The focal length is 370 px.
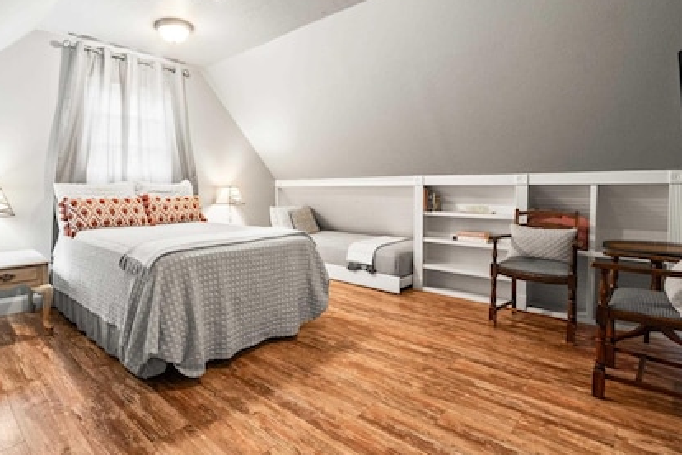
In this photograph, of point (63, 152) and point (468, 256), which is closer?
point (63, 152)

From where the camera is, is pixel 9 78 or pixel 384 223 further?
pixel 384 223

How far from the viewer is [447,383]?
229 cm

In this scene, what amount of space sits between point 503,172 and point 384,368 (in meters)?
2.29

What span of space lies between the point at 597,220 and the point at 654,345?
3.08ft

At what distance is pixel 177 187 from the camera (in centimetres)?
373

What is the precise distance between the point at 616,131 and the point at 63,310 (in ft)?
14.8

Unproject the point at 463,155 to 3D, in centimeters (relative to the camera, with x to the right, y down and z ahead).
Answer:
(107, -70, 375)

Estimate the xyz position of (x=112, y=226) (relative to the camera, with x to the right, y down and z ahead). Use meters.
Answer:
(-2.01, -0.01, 2.92)

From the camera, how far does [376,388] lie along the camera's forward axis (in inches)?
85.3

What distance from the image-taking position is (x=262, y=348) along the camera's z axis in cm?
253

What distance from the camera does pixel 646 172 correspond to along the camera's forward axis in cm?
328

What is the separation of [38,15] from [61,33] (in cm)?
67

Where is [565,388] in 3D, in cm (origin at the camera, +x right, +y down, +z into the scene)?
(115, 84, 237)

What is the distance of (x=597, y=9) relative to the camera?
8.02 ft

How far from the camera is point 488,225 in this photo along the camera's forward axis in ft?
13.3

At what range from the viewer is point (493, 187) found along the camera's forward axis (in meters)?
3.95

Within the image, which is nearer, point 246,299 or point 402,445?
point 402,445

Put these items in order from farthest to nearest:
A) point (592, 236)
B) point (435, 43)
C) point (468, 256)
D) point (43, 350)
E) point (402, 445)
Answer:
1. point (468, 256)
2. point (592, 236)
3. point (435, 43)
4. point (43, 350)
5. point (402, 445)

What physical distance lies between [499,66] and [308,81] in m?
1.63

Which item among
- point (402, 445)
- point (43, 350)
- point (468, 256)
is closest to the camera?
point (402, 445)

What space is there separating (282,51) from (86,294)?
269cm

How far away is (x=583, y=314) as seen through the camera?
3.53m
